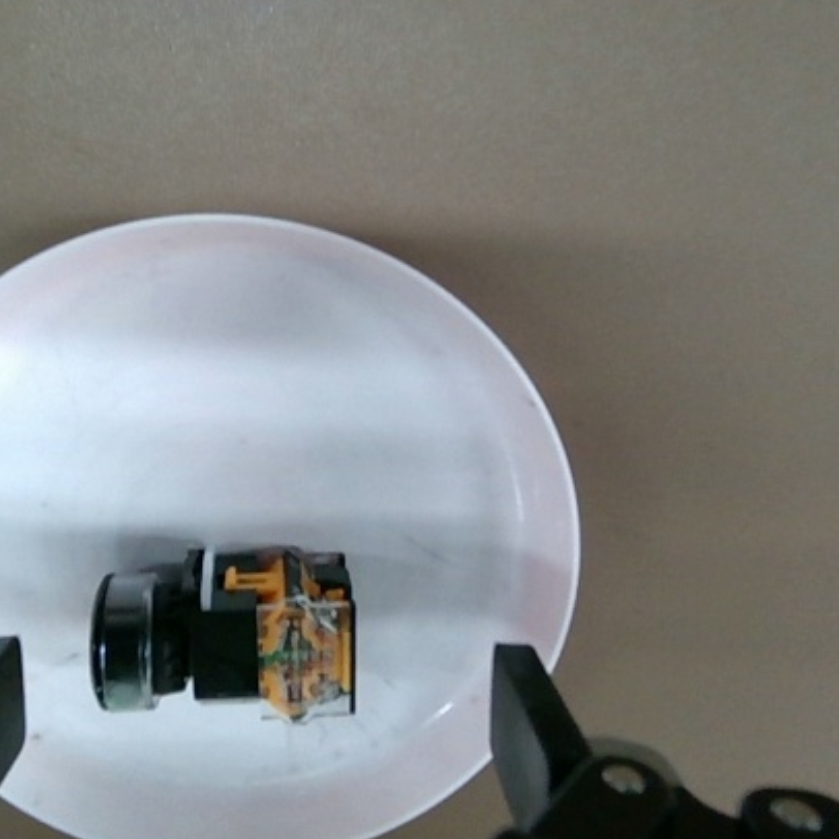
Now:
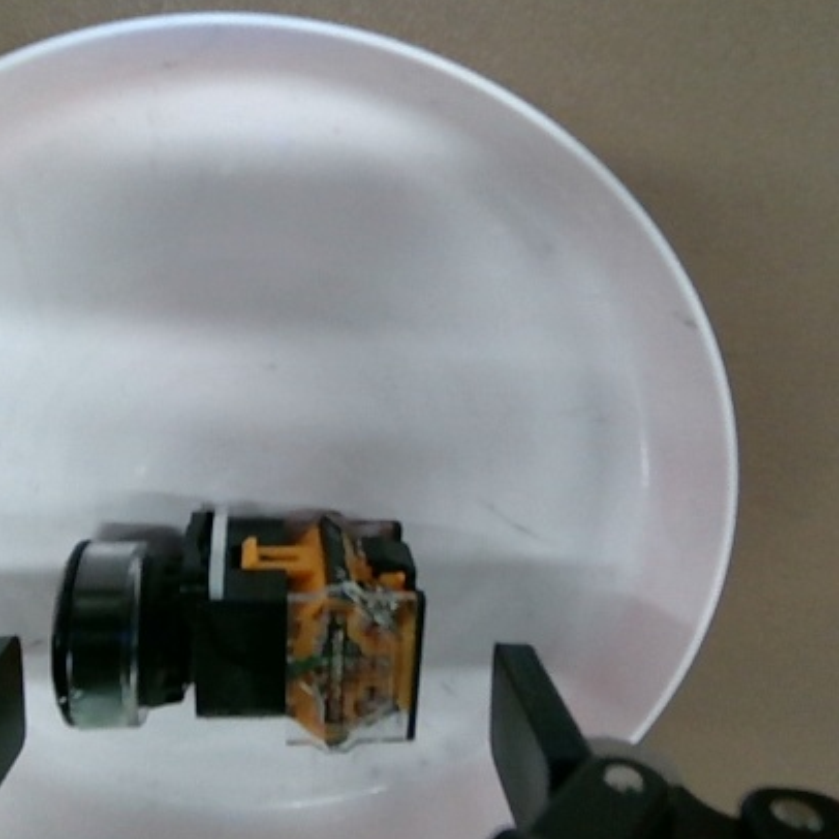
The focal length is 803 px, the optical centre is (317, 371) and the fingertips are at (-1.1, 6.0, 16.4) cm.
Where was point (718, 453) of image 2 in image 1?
[564, 498]
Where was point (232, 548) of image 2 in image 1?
[218, 575]
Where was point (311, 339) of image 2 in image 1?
[271, 420]
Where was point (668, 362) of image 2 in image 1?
[525, 432]
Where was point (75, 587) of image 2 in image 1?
[105, 607]
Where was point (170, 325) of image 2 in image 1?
[170, 413]
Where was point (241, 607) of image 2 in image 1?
[224, 616]
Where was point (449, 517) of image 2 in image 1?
[380, 547]
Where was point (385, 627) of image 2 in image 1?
[328, 628]
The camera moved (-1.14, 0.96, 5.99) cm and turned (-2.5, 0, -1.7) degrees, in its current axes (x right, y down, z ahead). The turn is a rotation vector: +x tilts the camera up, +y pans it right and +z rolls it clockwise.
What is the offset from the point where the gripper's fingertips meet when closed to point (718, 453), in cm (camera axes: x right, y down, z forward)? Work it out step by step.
Match in image 1: (564, 498)
Lens distortion: small
With the camera's turn undone = (564, 498) rotated by (2.5, 0, 1.7) degrees = (559, 470)
Parallax in x = 559 - 718 = -159 px
Pixels from centre = 559 - 317 = 242 px
Depth = (focal length * move right - pixels from centre * move ahead) / parallax = (803 * (-1.14) - 242 * 5.99) / (-159) = (-915.42 - 1449.58) / (-159) = -2365 / (-159) = 14.9 cm
Right of the camera = (x - centre x) * depth / focal length = (718 - 317) * 14.9 / 803 = 7.4 cm
Down from the camera = (y - centre y) * depth / focal length = (453 - 371) * 14.9 / 803 = 1.5 cm
From the fingertips = (right, down, depth) - fingertips = (7.4, 1.5, 14.9) - (-1.1, 6.0, 16.4) = (8.5, -4.5, -1.5) cm
Would closing now pinch that exact spot? no
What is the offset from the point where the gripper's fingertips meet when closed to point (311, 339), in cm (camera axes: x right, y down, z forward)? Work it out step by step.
Match in image 1: (271, 420)
Lens distortion: small
With the camera's turn undone = (271, 420) rotated by (2.5, 0, 1.7) degrees = (270, 384)
Parallax in y = 384 - 339 = 45 px
Pixels from centre = 384 - 371 = 13 px
Depth = (focal length * move down - pixels from centre * move ahead) / parallax = (803 * 0.96 - 13 * 5.99) / 45 = (770.88 - 77.87) / 45 = 693.01 / 45 = 15.4 cm
Right of the camera = (x - centre x) * depth / focal length = (311 - 317) * 15.4 / 803 = -0.1 cm
Down from the camera = (y - centre y) * depth / focal length = (339 - 371) * 15.4 / 803 = -0.6 cm
From the fingertips = (right, down, depth) - fingertips = (-0.1, -0.6, 15.4) - (-1.1, 6.0, 16.4) = (1.0, -6.6, -1.0) cm
Would closing now pinch that exact spot? no
